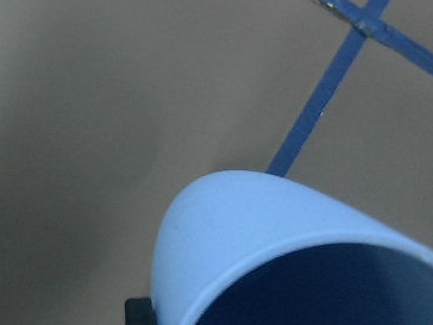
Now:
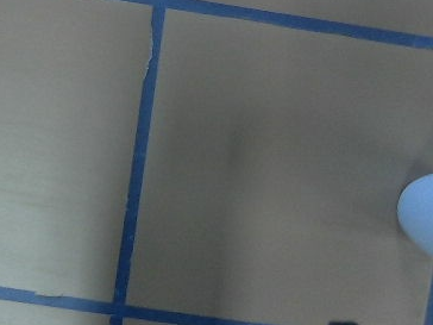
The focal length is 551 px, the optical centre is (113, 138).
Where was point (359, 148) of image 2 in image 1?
[148, 94]
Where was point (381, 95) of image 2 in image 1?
[206, 31]
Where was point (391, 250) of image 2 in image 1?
[139, 259]
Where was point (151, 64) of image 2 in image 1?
out of view
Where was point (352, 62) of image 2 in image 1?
out of view
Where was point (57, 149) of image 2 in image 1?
out of view
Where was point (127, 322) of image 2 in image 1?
out of view
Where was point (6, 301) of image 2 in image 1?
out of view
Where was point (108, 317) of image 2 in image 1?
out of view
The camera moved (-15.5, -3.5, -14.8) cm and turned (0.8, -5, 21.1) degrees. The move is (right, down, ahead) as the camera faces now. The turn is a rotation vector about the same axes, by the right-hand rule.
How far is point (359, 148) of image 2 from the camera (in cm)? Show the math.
Same point in image 1: (148, 94)
Lens distortion: small
With the camera's turn undone = (148, 94) rotated by (-0.8, 5, -21.1) degrees = (179, 83)
Parallax in x = 179 − 359 = -180 px
Pixels from centre = 179 − 113 = 66 px
Depth = (focal length × move right − pixels from centre × move ahead) / parallax = (551 × (-15.5) − 66 × (-14.8)) / (-180) = (-8540.5 − (-976.8)) / (-180) = -7563.7 / (-180) = 42.0 cm
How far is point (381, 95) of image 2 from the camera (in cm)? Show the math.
Same point in image 1: (206, 31)
Lens distortion: small
With the camera's turn undone = (206, 31) rotated by (-0.8, 5, -21.1) degrees = (211, 2)
Parallax in x = 211 − 381 = -170 px
Pixels from centre = 211 − 113 = 98 px
Depth = (focal length × move right − pixels from centre × move ahead) / parallax = (551 × (-15.5) − 98 × (-14.8)) / (-170) = (-8540.5 − (-1450.4)) / (-170) = -7090.1 / (-170) = 41.7 cm
